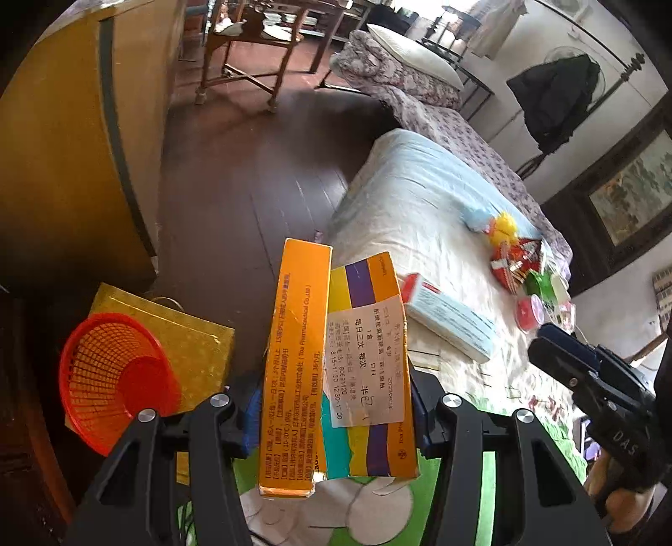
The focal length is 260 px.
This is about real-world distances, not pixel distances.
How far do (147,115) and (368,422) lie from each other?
733mm

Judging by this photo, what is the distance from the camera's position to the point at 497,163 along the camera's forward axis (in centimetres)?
114.7

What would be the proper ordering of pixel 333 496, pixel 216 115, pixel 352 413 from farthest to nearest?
pixel 216 115, pixel 333 496, pixel 352 413

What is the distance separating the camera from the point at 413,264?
25.8 centimetres

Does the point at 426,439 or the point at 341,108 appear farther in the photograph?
the point at 341,108

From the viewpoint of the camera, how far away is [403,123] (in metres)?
0.99

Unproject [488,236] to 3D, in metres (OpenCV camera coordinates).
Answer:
(0.235, -0.077, 0.346)

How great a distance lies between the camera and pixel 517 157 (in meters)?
1.25

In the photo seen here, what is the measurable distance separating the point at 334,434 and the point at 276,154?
1105mm

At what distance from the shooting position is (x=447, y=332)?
205 mm

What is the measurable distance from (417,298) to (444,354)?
58 mm

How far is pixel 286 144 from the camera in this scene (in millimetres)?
1023

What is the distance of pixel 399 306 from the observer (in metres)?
0.11

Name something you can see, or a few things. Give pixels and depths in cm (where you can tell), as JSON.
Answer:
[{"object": "gold paper gift bag", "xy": [189, 345], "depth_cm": 44.8}, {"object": "red plastic mesh basket", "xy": [114, 374]}]

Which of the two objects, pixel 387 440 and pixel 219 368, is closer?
pixel 387 440

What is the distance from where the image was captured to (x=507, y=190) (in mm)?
1038

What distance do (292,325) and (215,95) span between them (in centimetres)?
156.2

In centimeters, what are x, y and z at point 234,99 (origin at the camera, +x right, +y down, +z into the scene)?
(-56.1, -101.5, 105.7)
